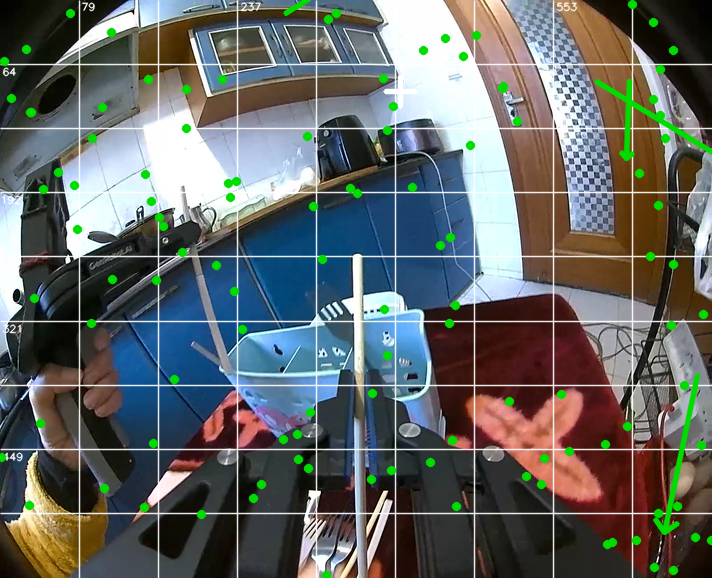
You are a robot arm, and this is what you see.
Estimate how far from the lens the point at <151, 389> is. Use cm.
57.8cm

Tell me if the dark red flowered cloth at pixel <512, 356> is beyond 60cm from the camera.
no

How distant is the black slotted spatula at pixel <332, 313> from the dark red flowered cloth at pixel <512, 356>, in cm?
23.9cm

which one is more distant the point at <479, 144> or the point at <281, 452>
the point at <479, 144>

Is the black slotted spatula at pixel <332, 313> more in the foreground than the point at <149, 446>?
yes

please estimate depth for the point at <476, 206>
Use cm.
138.5cm

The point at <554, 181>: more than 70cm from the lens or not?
yes

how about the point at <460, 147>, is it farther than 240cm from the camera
no

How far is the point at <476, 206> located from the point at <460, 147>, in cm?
35.4cm

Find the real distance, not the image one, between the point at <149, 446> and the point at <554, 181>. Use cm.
191.6cm

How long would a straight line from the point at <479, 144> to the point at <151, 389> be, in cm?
173.1cm

